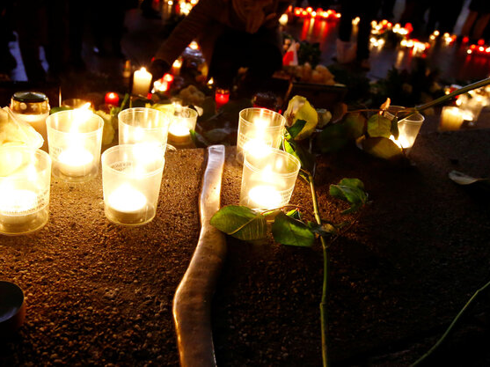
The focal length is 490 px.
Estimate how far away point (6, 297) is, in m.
0.29
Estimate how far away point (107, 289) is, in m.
0.33
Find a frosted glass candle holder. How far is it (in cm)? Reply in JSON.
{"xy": [16, 188], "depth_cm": 34.9}
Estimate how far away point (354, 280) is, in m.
0.37
